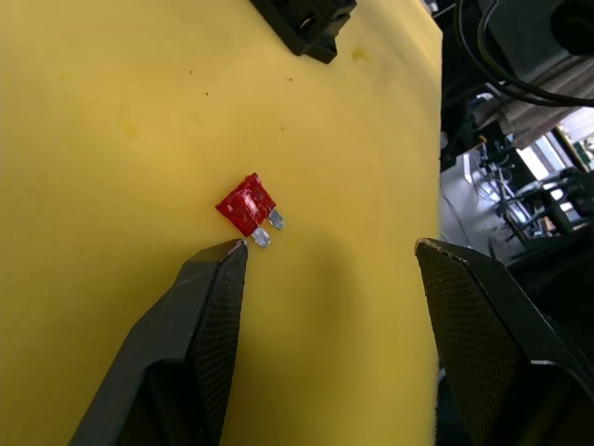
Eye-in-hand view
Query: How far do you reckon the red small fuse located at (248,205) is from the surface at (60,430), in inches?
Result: ~2.6 in.
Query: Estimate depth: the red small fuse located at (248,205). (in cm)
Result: ~10.9 cm.
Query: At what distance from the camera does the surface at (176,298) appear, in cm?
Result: ~6.5 cm.
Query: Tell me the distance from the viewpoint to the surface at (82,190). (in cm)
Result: ~8.6 cm.
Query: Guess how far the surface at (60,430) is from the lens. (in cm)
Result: ~6.5 cm.
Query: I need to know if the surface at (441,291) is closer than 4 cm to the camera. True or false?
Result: False.
